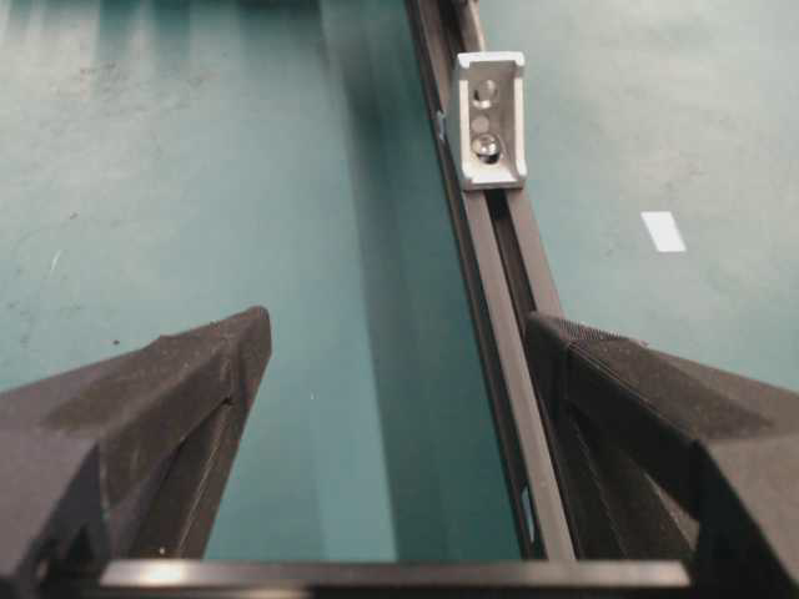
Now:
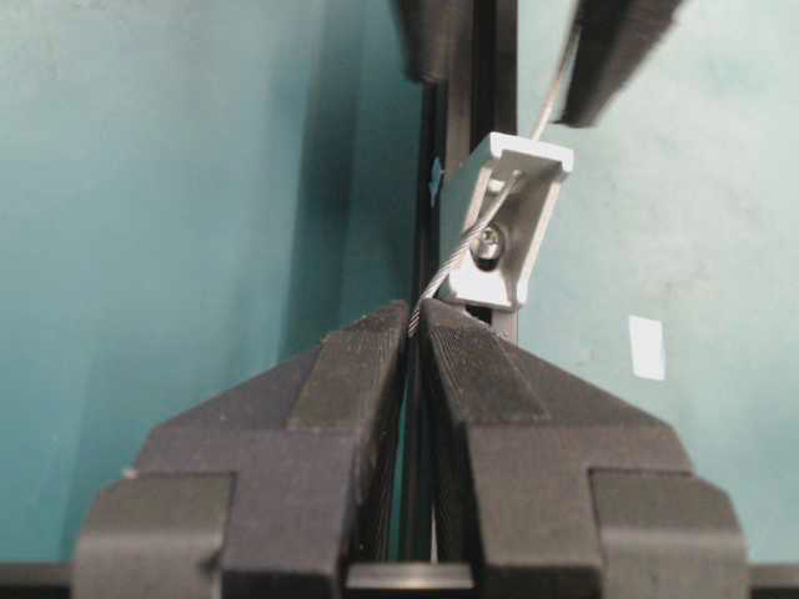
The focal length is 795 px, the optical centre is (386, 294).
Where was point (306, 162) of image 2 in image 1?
[352, 164]
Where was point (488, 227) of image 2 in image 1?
[485, 135]
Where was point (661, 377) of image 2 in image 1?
[682, 249]
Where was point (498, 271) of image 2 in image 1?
[501, 161]
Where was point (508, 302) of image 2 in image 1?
[514, 179]
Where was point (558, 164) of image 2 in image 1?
[513, 63]
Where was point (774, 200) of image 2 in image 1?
[743, 110]
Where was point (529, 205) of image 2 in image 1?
[508, 107]
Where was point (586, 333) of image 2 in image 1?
[607, 231]
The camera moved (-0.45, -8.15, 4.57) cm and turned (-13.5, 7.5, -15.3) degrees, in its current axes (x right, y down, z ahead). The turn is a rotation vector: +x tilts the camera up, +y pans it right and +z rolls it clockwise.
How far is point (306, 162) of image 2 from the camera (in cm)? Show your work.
Same point in image 1: (352, 164)
Lens distortion: small
With the camera's turn undone = (352, 164) rotated by (13.5, -7.5, 15.3) degrees = (306, -60)
Shift in y = -60 - 162 = -222 px
Pixels from centre = -60 - 294 = -354 px
Depth = (focal length * move down - pixels from centre * move ahead) / shift = (795 * (-8.15) - (-354) * 4.57) / (-222) = (-6479.25 - (-1617.78)) / (-222) = -4861.47 / (-222) = 21.9 cm
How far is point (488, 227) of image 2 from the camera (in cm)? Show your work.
Same point in image 1: (485, 135)
Lens distortion: small
With the camera's turn undone = (485, 135) rotated by (13.5, -7.5, 15.3) degrees = (452, -47)
Shift in y = -47 - 227 = -274 px
Pixels from centre = -47 - 294 = -341 px
Depth = (focal length * move down - pixels from centre * move ahead) / shift = (795 * (-8.15) - (-341) * 4.57) / (-274) = (-6479.25 - (-1558.37)) / (-274) = -4920.88 / (-274) = 18.0 cm
